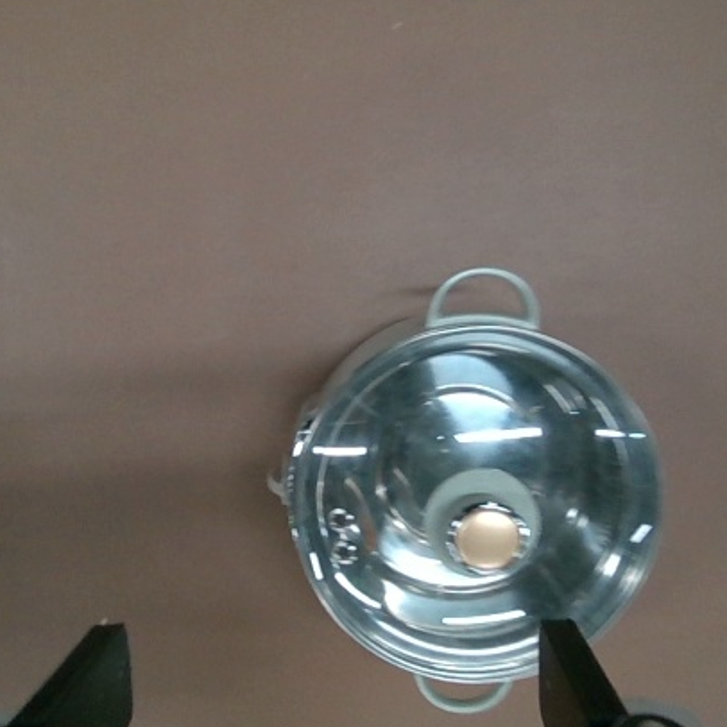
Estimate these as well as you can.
**fingertips—the pot located at [470, 486] distance in cm? Digits only.**
26.4

